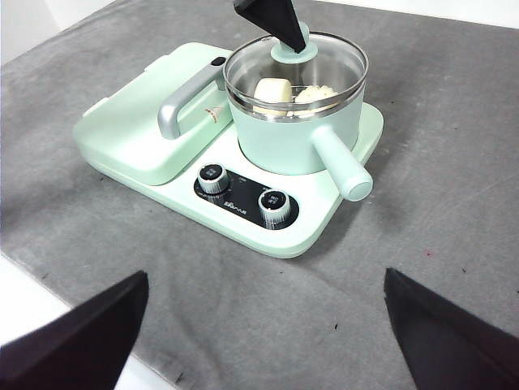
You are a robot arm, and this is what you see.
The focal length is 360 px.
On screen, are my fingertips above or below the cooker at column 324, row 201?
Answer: below
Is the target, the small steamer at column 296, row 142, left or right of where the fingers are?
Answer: right
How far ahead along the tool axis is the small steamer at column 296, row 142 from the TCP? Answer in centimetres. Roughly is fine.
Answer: about 27 cm
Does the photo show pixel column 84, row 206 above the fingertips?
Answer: yes
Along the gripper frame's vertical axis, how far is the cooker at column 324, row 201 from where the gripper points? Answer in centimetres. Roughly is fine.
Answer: down 8 cm
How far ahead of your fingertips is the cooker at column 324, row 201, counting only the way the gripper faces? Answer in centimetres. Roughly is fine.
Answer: about 26 cm
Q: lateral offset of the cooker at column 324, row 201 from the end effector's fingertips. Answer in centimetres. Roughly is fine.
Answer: right 6 cm
